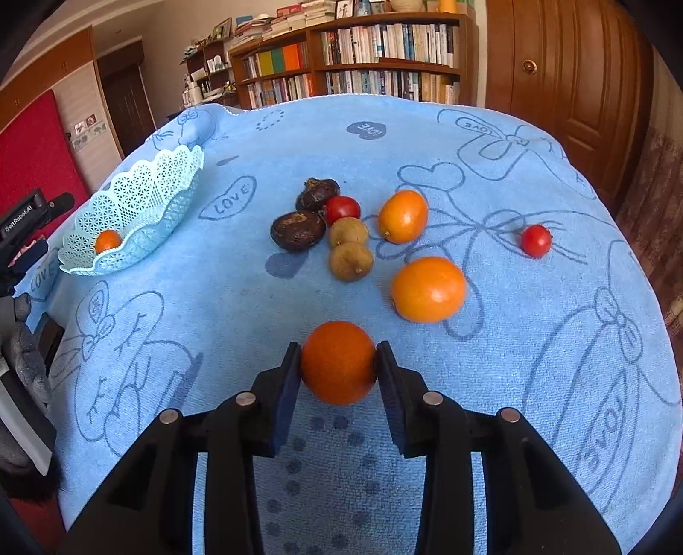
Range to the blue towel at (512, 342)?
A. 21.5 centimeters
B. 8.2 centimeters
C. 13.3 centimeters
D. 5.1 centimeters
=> C
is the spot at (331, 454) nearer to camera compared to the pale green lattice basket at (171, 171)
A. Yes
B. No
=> A
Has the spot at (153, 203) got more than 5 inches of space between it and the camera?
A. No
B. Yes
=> B
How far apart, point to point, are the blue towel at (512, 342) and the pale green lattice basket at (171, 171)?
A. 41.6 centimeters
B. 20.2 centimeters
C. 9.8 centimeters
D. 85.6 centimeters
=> A
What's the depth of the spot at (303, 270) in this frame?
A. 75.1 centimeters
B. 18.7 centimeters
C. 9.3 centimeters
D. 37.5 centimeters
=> B
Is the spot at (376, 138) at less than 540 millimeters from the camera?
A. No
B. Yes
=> B
